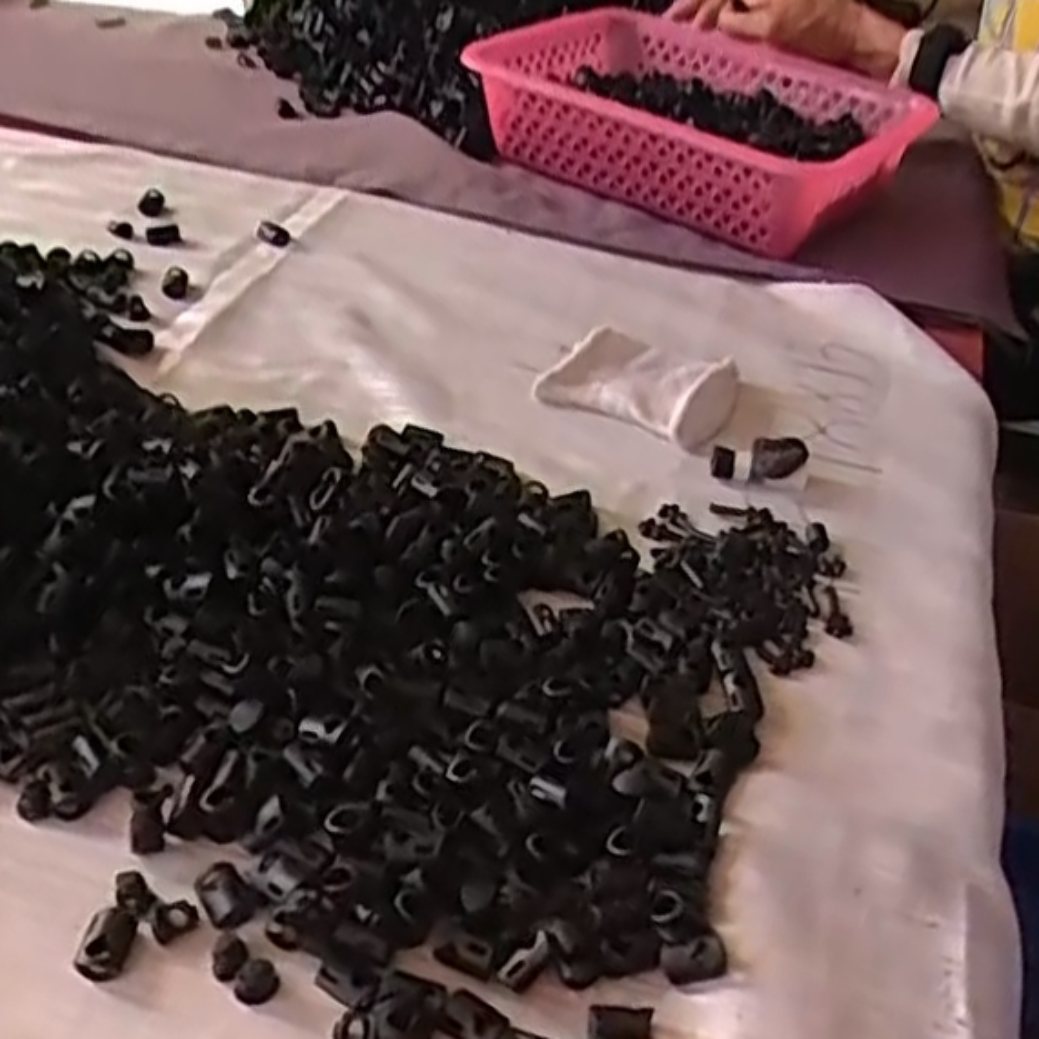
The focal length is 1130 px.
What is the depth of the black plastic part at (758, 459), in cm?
56.3
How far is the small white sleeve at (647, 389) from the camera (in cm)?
60.9
